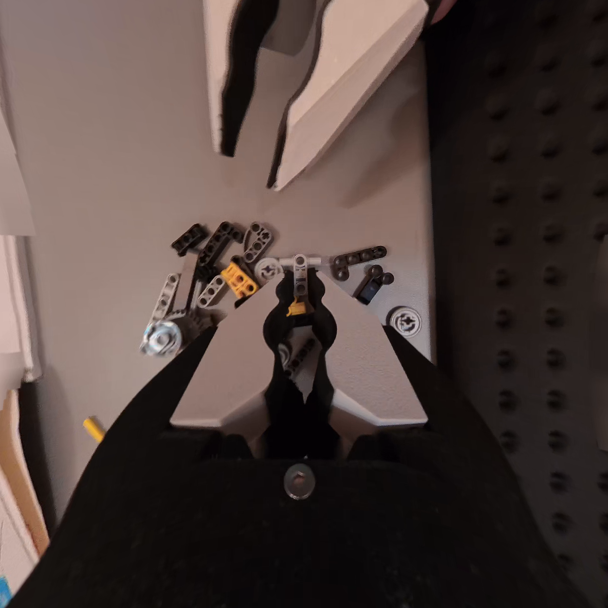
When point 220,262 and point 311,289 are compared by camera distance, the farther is point 220,262.
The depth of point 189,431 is 6 cm.
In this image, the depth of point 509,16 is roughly 13 cm.
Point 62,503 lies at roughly 17 cm from the camera.
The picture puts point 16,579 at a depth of 17 cm.
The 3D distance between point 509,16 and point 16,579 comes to 44 cm.
